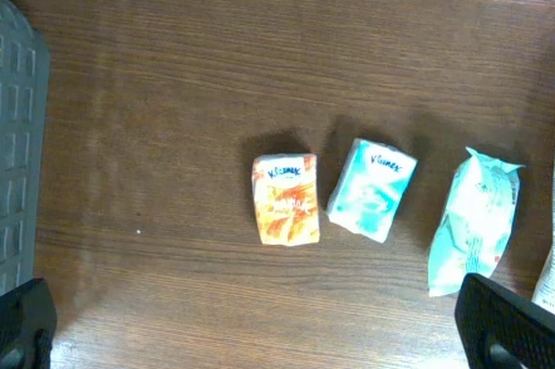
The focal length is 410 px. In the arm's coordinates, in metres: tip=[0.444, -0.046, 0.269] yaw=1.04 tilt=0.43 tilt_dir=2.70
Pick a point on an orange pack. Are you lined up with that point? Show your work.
Orange pack: pixel (284, 172)
Where the gripper would land: (269, 188)
Error right in the picture ≈ 0.013 m
Error up in the picture ≈ 0.013 m
Picture right, in the arm's axes = (cos(yaw), sin(yaw)) = (cos(1.04), sin(1.04)) = (0.506, 0.862)
Picture up, in the arm's axes = (-sin(yaw), cos(yaw)) = (-0.862, 0.506)
Move = error right × picture right + error up × picture up = 0.013 × (0.506, 0.862) + 0.013 × (-0.862, 0.506) = (-0.005, 0.018) m
Goal = tip + move = (0.444, -0.046) + (-0.005, 0.018) = (0.439, -0.028) m
Distance to move = √((-0.005)² + 0.018²) = 0.019 m
Lined up (within 0.02 m)? 0.019 < 0.02, so yes
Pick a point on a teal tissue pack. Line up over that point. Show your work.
Teal tissue pack: pixel (378, 167)
Where the gripper would land: (269, 188)
Error right in the picture ≈ 0.091 m
Error up in the picture ≈ 0.019 m
Picture right, in the arm's axes = (cos(yaw), sin(yaw)) = (cos(1.04), sin(1.04)) = (0.506, 0.862)
Picture up, in the arm's axes = (-sin(yaw), cos(yaw)) = (-0.862, 0.506)
Move = error right × picture right + error up × picture up = 0.091 × (0.506, 0.862) + 0.019 × (-0.862, 0.506) = (0.030, 0.088) m
Goal = tip + move = (0.444, -0.046) + (0.030, 0.088) = (0.474, 0.042) m
Distance to move = √(0.030² + 0.088²) = 0.093 m
Already lined up (within 0.02 m)? 0.093 ≥ 0.02, so no
